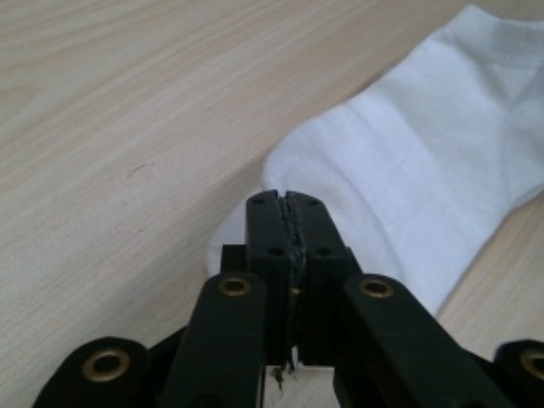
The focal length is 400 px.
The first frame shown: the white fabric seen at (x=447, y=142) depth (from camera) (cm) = 17
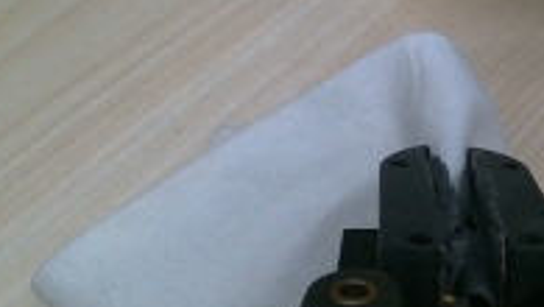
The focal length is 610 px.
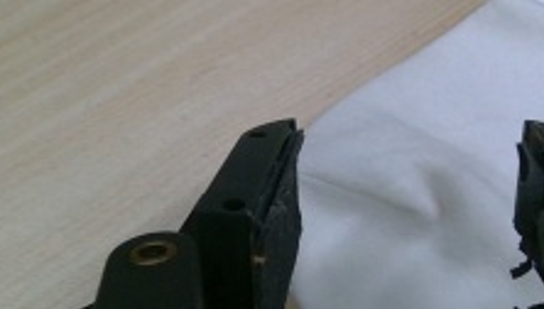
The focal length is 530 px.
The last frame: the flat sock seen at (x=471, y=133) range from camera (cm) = 15
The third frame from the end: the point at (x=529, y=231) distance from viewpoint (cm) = 19
